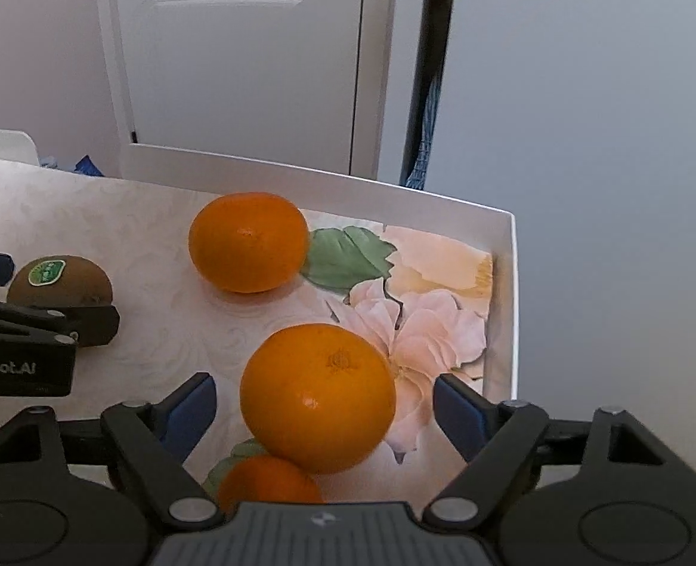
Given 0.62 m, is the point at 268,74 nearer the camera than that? No
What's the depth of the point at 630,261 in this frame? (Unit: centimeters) ~32.9 cm
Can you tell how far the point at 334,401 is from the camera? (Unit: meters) ~0.149 m
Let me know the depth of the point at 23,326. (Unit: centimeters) ~11.3 cm
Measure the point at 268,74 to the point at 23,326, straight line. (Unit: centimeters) ~116.0 cm
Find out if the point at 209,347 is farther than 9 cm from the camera Yes
